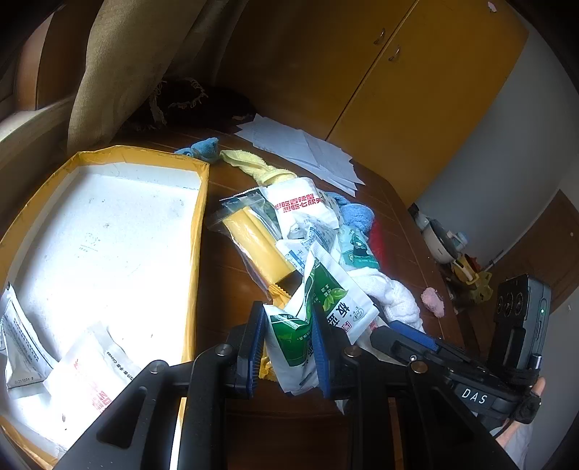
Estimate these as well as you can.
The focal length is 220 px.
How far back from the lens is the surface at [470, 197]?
around 1.305 m
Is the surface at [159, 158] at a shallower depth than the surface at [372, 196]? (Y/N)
Y
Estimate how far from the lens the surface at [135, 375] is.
around 0.110 m
